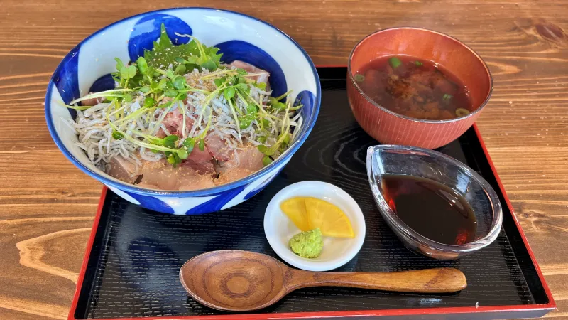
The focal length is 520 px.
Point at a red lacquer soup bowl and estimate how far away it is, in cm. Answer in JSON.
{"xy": [421, 50], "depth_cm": 43.2}
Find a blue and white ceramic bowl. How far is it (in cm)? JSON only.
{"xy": [209, 31], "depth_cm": 41.7}
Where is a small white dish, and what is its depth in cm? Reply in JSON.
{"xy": [331, 244], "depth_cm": 34.8}
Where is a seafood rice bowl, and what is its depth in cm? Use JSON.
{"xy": [184, 108], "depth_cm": 36.9}
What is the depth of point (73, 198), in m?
0.38
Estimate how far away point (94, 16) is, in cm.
53.8
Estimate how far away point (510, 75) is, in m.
0.50
